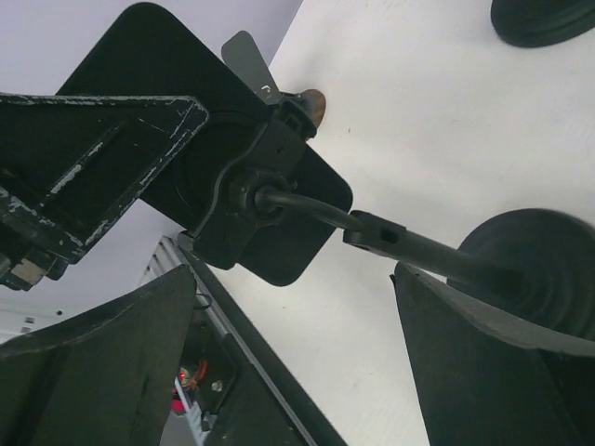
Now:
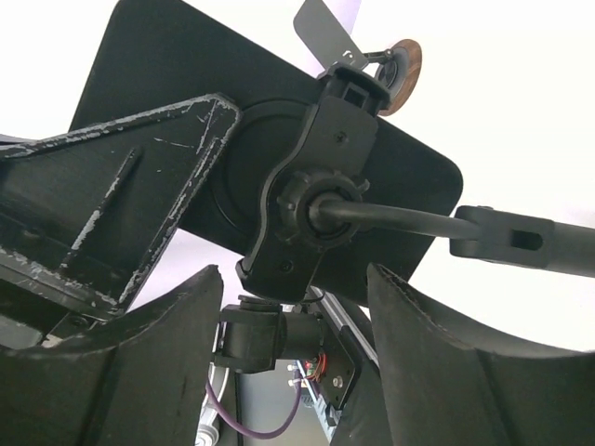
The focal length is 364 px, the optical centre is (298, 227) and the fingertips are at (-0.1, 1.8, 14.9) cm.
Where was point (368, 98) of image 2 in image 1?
[301, 127]
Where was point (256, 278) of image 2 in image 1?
[201, 242]
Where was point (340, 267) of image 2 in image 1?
[261, 248]
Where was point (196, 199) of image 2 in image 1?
[162, 173]
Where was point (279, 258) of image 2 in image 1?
[222, 229]
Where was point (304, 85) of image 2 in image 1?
[257, 106]
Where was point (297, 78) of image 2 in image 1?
[254, 101]
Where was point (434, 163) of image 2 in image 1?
[335, 180]
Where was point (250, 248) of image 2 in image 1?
[198, 220]
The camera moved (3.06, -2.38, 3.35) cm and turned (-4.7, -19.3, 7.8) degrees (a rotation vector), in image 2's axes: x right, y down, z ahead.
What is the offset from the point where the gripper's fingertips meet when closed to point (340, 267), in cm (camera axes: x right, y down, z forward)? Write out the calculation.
In image 1: (261, 248)
Lens distortion: small
Corrected for the turn = (261, 248) rotated by (4.7, 19.3, -7.8) degrees = (386, 214)
Shift in y = 214 - 267 = -53 px
Pixels from centre = 214 - 227 = -13 px
Depth = (focal length × move down - pixels from centre × move ahead) / shift = (364 × (-2.38) - (-13) × 3.35) / (-53) = (-866.32 - (-43.55)) / (-53) = -822.77 / (-53) = 15.5 cm
Right of the camera = (x - centre x) × depth / focal length = (340 - 298) × 15.5 / 364 = 1.8 cm
Down from the camera = (y - centre y) × depth / focal length = (267 - 227) × 15.5 / 364 = 1.7 cm
Offset = (right, down, depth) - fingertips = (1.8, 1.7, 15.5) - (-0.1, 1.8, 14.9) = (1.9, -0.1, 0.6) cm
Between the fingers? yes
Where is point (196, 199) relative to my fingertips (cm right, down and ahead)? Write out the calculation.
In image 1: (162, 173)
Lens distortion: small
Corrected for the turn = (162, 173) rotated by (4.7, 19.3, -7.8) degrees = (282, 157)
Shift in x = 282 - 196 = 86 px
Pixels from centre = 282 - 298 = -16 px
Depth = (focal length × move right - pixels from centre × move ahead) / shift = (364 × 3.06 - (-16) × 3.35) / 86 = (1113.84 - (-53.6)) / 86 = 1167.44 / 86 = 13.6 cm
Right of the camera = (x - centre x) × depth / focal length = (196 - 298) × 13.6 / 364 = -3.8 cm
Down from the camera = (y - centre y) × depth / focal length = (199 - 227) × 13.6 / 364 = -1.0 cm
Offset = (right, down, depth) - fingertips = (-3.8, -1.0, 13.6) - (-0.1, 1.8, 14.9) = (-3.7, -2.8, -1.3) cm
Between the fingers? no
